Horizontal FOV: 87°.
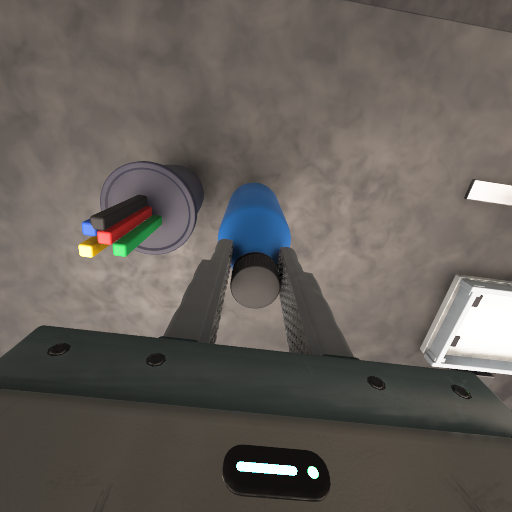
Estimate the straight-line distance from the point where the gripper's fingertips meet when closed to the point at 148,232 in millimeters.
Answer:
98

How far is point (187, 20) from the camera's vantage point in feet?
0.952

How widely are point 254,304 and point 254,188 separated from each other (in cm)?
17.4

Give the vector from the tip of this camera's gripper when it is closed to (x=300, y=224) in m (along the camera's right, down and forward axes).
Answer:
(0.064, -0.046, 0.173)

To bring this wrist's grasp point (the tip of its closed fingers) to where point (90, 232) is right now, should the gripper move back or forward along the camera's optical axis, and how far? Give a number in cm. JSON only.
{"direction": "back", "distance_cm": 2.3}

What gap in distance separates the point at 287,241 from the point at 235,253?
0.174 ft

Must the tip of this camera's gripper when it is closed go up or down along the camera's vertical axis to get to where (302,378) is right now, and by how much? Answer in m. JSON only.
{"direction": "down", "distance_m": 0.031}

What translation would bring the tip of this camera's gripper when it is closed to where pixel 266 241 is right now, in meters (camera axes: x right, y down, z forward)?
(0.009, -0.012, -0.007)

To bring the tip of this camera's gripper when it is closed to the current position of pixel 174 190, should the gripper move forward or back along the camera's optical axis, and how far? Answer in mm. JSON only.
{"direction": "forward", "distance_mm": 46}

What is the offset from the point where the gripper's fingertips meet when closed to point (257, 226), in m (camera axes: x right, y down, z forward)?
(0.002, -0.024, 0.002)

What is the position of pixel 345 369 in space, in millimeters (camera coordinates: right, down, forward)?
(25, 32, 75)

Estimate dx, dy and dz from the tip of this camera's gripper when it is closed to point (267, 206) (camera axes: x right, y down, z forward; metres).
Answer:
(0.011, -0.045, 0.027)

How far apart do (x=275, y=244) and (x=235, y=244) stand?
0.031 m

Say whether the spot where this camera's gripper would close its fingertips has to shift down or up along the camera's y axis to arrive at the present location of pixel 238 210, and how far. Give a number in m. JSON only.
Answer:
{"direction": "up", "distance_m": 0.040}

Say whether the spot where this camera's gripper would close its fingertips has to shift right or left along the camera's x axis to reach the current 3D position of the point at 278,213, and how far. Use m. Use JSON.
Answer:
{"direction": "right", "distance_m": 0.021}

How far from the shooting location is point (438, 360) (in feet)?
1.404

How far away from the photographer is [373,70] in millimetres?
310

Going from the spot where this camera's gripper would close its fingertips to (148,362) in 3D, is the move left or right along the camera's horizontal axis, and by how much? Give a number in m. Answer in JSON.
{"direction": "left", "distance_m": 0.026}

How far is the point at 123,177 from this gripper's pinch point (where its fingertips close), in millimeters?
150

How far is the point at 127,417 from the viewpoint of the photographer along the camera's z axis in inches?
2.07
